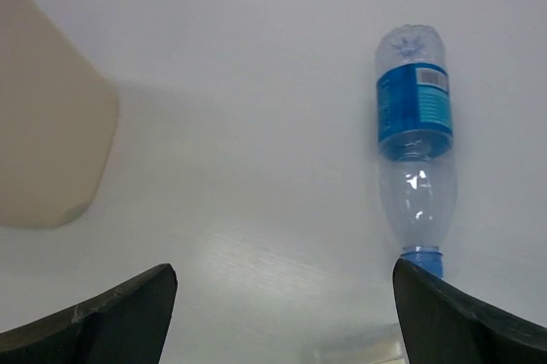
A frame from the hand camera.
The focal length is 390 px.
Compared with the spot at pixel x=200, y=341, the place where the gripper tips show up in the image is higher.
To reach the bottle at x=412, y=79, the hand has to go right.
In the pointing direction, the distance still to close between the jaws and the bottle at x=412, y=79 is 0.215 m.
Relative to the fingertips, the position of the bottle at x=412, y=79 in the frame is higher.
